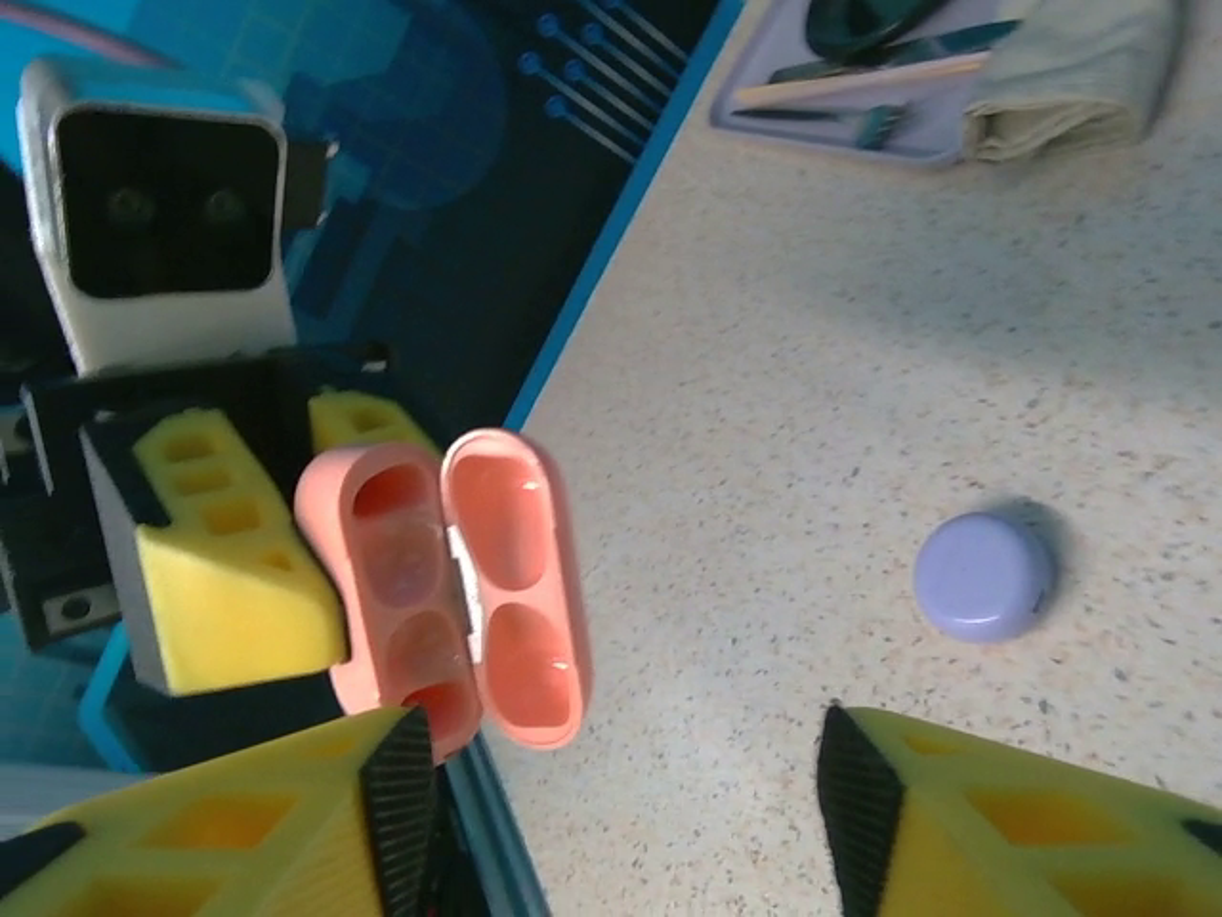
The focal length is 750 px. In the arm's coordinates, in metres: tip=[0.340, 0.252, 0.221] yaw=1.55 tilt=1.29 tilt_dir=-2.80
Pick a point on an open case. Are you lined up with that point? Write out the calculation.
Open case: pixel (459, 583)
Going straight down, the gripper lands: right of the picture
Error right in the picture ~ -0.038 m
Error up in the picture ~ 0.036 m
Picture right, in the arm's axes = (cos(yaw), sin(yaw)) = (cos(1.55), sin(1.55)) = (0.021, 1.000)
Picture up, in the arm's axes = (-sin(yaw), cos(yaw)) = (-1.000, 0.021)
Move = error right * picture right + error up * picture up = -0.038 * (0.021, 1.000) + 0.036 * (-1.000, 0.021) = (-0.037, -0.037) m
Target = tip + move = (0.340, 0.252) + (-0.037, -0.037) = (0.303, 0.215) m
Distance to move = sqrt((-0.037)**2 + (-0.037)**2) = 0.052 m
Lined up (within 0.02 m)? 0.052 >= 0.02, so no
